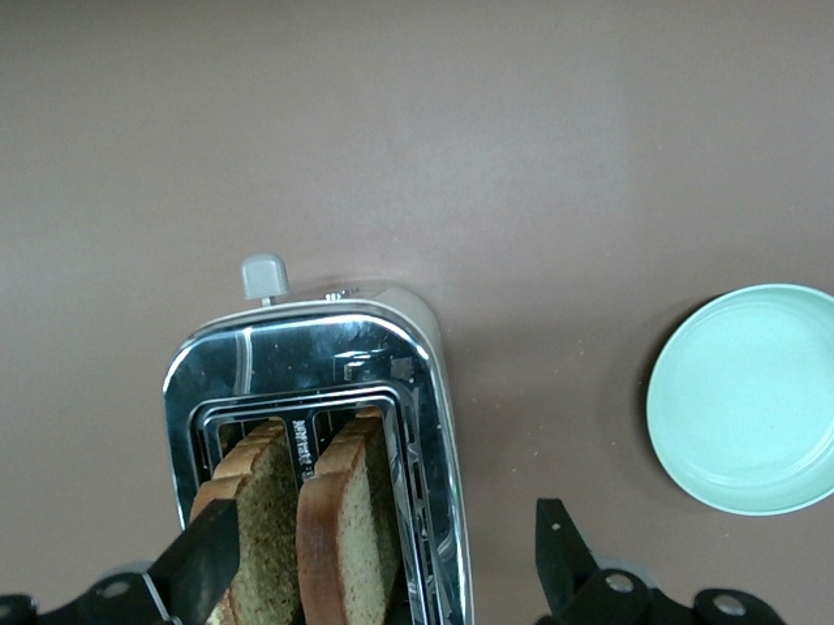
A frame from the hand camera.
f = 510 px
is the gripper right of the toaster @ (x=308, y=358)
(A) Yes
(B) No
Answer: A
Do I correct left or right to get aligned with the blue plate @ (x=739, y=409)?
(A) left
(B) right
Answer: B
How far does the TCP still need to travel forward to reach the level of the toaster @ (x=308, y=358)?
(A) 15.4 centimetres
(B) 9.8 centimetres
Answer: B
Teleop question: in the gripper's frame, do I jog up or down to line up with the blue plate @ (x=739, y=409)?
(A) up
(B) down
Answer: B
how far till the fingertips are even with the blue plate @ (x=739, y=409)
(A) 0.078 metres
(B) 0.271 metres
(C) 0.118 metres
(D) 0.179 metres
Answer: B
